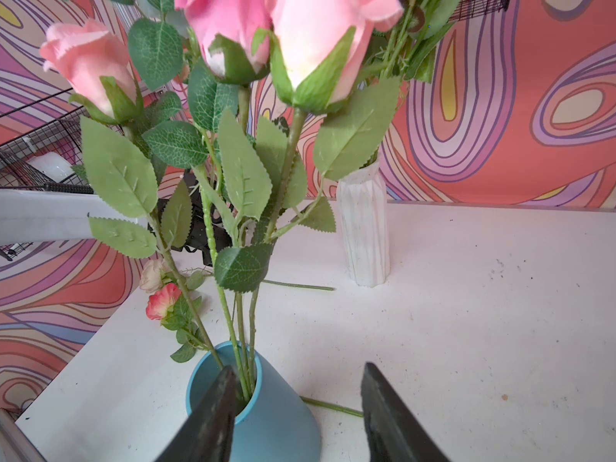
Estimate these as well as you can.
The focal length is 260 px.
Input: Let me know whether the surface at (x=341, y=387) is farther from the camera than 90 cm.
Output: no
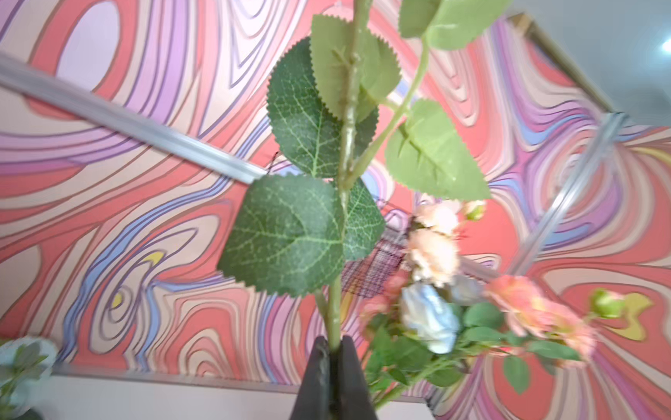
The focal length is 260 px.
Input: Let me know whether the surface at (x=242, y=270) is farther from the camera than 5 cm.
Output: yes
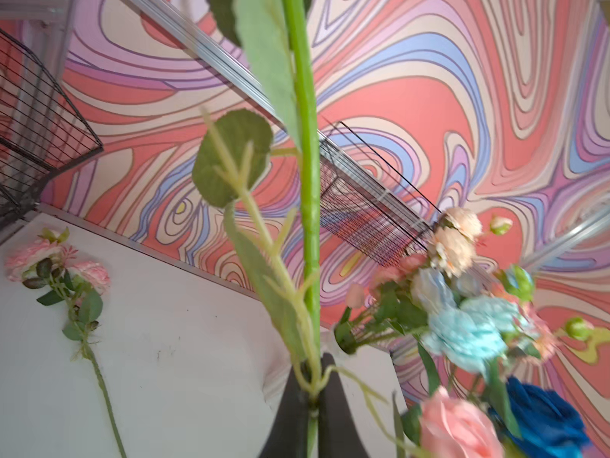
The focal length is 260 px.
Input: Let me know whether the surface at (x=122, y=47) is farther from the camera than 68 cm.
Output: no
